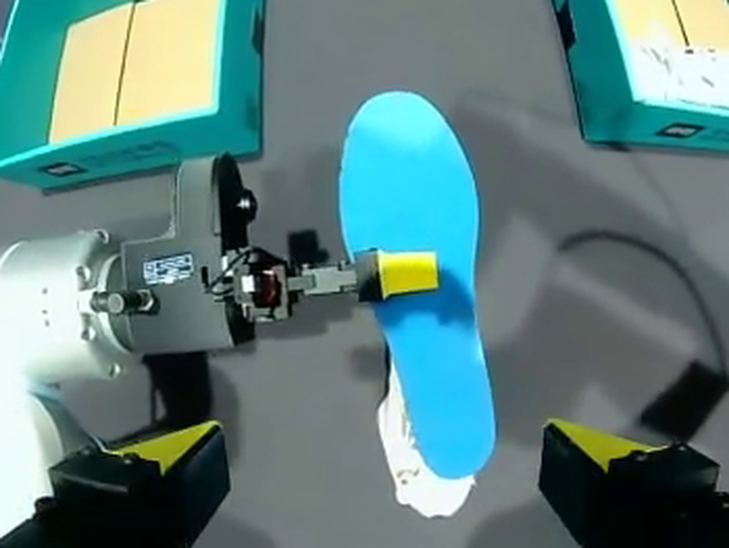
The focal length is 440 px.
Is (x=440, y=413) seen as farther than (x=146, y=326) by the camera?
Yes

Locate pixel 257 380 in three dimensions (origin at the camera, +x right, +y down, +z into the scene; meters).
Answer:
(-0.130, 0.128, 0.514)

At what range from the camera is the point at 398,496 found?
0.452 m

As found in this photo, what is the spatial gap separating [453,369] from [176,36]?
56.4cm

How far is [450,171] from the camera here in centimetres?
27.5

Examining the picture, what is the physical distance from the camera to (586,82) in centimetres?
43.8

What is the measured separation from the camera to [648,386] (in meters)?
0.471

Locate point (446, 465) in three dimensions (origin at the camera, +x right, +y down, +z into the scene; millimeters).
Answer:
(52, 123, 262)

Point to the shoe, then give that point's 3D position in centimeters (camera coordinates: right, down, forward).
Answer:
(428, 488), at (6.6, 23.0, 43.1)

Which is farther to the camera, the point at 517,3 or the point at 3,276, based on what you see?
the point at 517,3

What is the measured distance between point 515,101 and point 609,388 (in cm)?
37.5

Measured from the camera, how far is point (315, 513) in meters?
0.507

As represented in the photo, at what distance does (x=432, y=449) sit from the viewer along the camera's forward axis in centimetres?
26.0

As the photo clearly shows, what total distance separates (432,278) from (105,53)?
61.4 cm

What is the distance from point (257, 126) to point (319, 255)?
0.171 meters

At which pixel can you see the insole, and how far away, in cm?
[428,355], 26.0 cm

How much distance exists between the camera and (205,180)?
0.226 metres

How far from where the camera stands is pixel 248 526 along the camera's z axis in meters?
0.515
